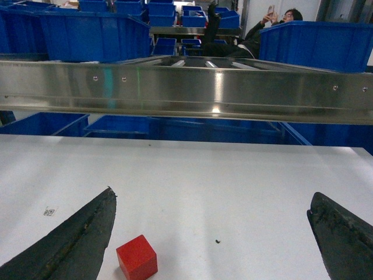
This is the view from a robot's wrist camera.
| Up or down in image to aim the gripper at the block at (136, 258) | down |
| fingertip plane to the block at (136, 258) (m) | 0.09 |
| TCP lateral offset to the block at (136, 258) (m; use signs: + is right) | -0.07 |
